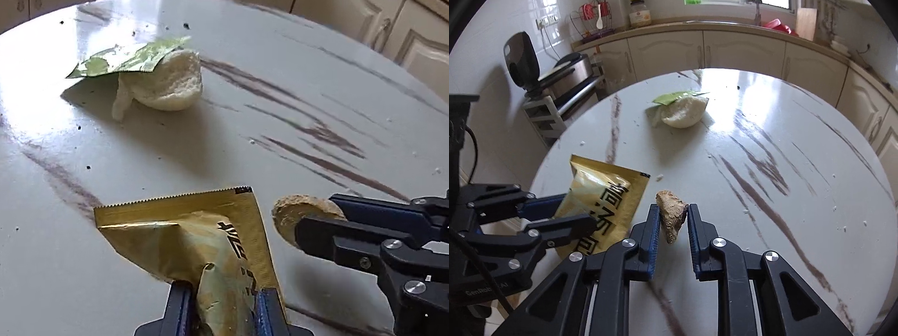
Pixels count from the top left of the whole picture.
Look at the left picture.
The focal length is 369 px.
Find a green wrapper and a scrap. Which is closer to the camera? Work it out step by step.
Green wrapper: at (129, 60), depth ≈ 24.4 cm
Scrap: at (300, 214), depth ≈ 16.0 cm
Depths: 16.0 < 24.4
Closer: scrap
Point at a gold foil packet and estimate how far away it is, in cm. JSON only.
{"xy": [204, 243], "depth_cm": 11.4}
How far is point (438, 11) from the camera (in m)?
0.69
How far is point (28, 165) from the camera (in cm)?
19.5
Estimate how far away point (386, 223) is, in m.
0.15
